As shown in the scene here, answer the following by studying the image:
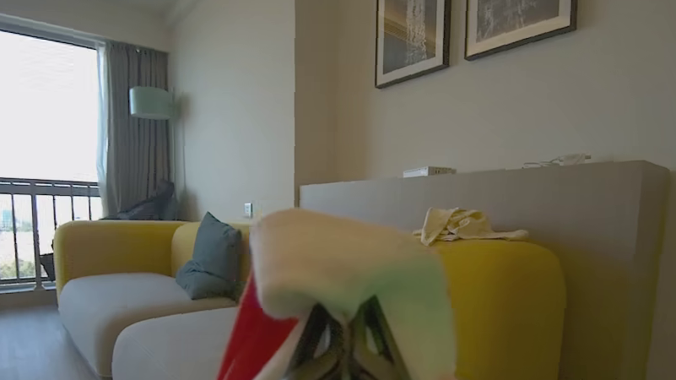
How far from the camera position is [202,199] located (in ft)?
9.747

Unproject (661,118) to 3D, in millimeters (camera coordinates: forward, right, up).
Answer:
(1126, 873, 193)

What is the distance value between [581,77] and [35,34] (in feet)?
11.748

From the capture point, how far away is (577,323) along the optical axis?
0.971 meters

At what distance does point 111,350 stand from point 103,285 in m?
0.563

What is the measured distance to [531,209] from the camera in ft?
3.556

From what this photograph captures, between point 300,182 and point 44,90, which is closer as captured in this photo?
point 300,182

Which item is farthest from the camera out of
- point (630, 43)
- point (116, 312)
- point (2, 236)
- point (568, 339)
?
point (2, 236)

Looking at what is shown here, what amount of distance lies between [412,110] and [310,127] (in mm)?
565

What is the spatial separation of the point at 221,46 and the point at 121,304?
1841mm

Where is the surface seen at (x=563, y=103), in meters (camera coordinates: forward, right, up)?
(1.337, 0.711, 0.271)

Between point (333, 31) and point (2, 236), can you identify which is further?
point (2, 236)

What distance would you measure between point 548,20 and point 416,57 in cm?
56.0

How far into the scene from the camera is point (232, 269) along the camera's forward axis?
1681mm

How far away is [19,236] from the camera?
303.0 centimetres

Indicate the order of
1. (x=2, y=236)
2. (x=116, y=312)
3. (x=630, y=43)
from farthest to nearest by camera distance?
(x=2, y=236), (x=116, y=312), (x=630, y=43)

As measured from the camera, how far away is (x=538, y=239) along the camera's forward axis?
1.058 metres

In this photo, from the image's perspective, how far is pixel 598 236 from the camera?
96.0 cm

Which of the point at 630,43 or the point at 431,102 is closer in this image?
the point at 630,43

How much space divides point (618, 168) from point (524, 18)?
73.1 cm

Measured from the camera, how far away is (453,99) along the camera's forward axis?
5.477 ft

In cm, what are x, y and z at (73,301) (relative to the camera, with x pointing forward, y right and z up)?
(190.7, -123.8, -52.3)

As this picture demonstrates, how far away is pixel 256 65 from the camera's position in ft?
7.907
